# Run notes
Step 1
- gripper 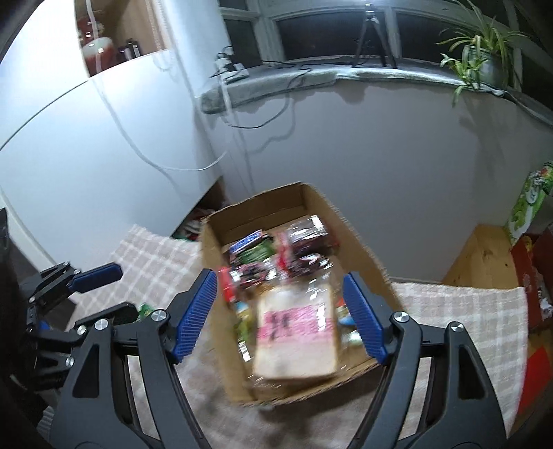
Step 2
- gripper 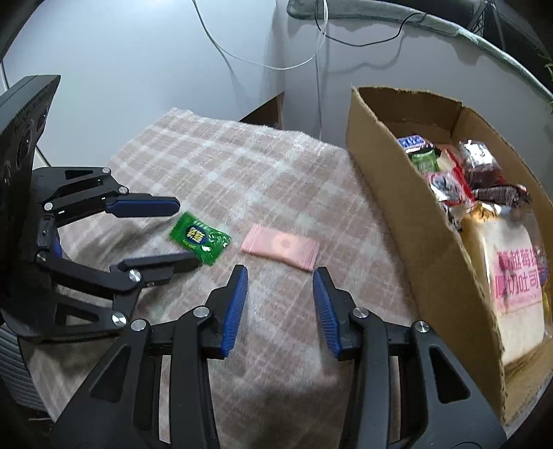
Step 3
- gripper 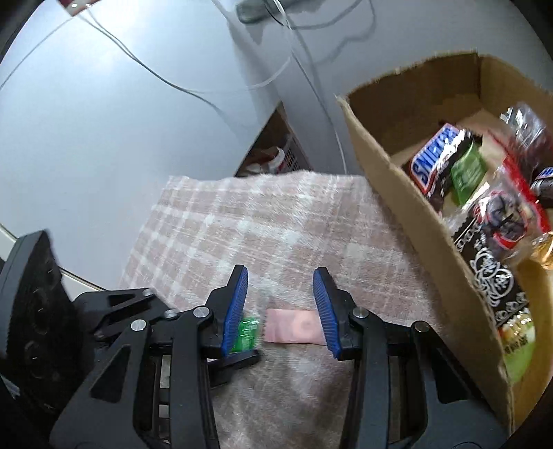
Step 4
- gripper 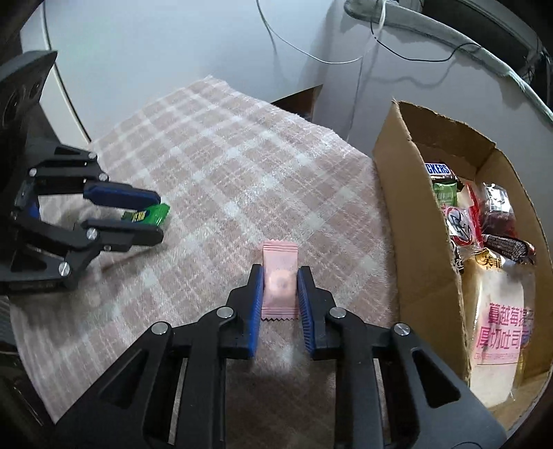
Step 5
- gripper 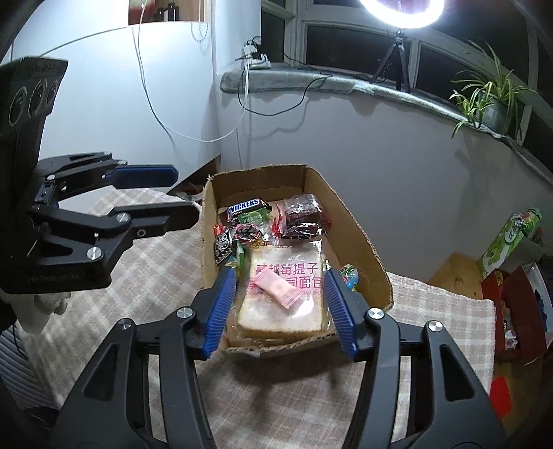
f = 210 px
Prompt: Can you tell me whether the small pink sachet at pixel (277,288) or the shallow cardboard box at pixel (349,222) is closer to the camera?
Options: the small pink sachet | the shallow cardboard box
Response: the small pink sachet

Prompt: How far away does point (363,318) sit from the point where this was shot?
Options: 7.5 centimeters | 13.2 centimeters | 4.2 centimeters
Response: 7.5 centimeters

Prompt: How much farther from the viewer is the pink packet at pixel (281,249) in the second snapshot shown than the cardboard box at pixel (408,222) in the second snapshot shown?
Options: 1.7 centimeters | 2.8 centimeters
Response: 2.8 centimeters

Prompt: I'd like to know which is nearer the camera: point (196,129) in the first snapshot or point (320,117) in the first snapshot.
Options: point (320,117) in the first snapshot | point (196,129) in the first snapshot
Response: point (320,117) in the first snapshot

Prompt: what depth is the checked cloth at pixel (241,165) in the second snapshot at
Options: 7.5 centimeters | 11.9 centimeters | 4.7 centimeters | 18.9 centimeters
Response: 18.9 centimeters

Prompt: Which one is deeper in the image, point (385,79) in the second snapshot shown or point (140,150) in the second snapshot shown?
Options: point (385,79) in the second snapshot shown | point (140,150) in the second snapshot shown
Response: point (385,79) in the second snapshot shown

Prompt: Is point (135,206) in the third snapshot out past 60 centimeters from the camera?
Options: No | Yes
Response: No

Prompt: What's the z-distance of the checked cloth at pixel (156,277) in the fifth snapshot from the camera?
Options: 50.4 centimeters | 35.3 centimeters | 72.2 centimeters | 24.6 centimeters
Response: 24.6 centimeters

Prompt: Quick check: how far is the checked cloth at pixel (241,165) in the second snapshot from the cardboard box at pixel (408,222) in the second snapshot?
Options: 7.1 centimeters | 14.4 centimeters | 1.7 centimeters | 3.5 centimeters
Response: 14.4 centimeters

